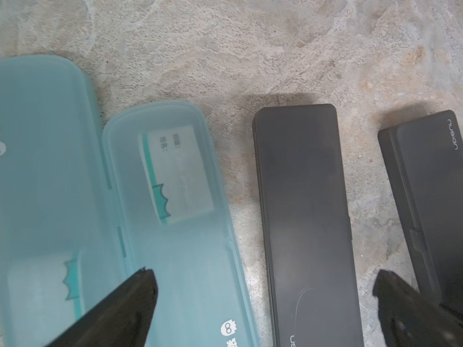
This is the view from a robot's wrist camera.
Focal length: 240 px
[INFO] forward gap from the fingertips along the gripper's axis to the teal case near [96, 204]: 6.5 centimeters
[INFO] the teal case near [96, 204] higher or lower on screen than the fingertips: Higher
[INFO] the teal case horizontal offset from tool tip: Left by 11.6 centimeters
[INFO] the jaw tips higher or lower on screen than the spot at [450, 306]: Higher
